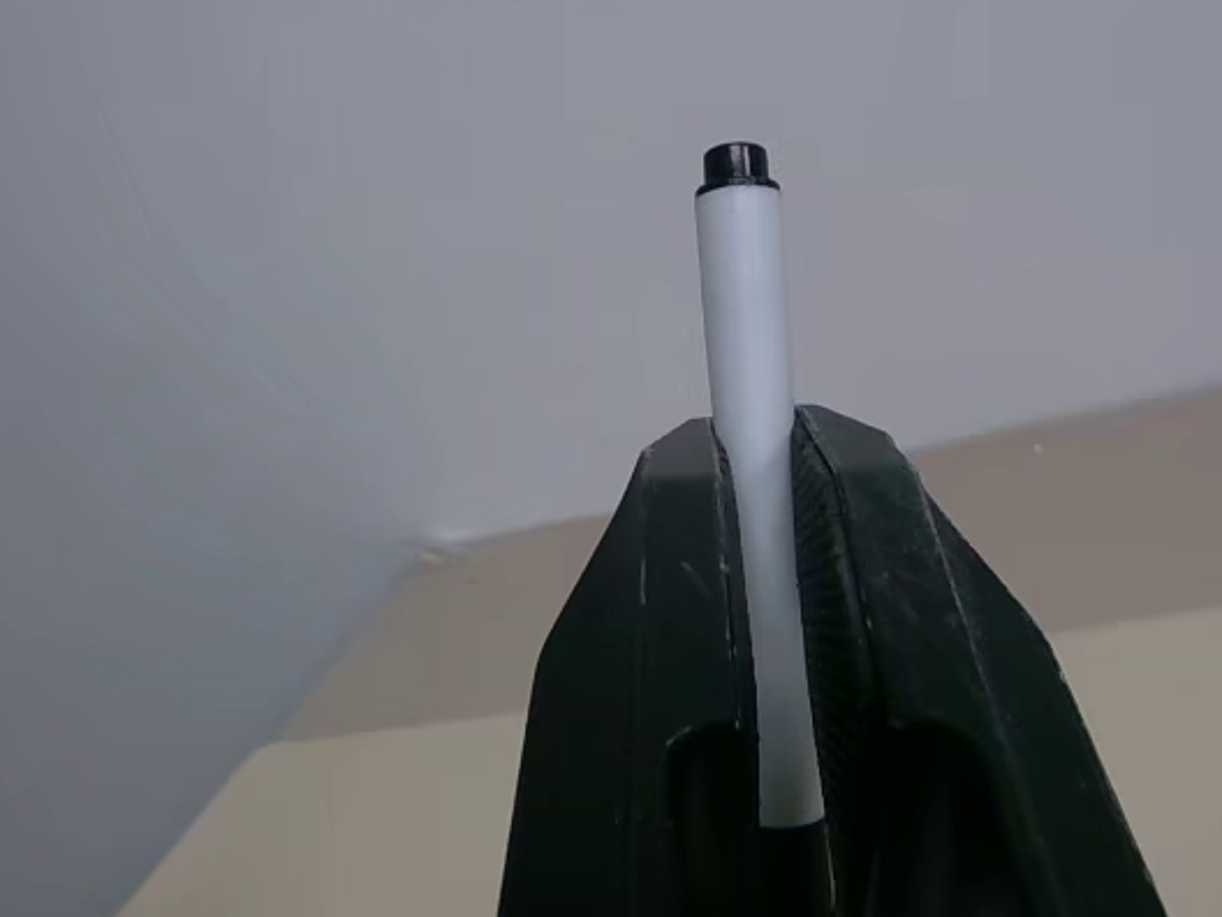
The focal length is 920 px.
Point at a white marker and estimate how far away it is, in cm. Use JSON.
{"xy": [748, 431], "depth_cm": 9.1}
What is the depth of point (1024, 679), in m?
0.060
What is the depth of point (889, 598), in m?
0.064
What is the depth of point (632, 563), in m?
0.070
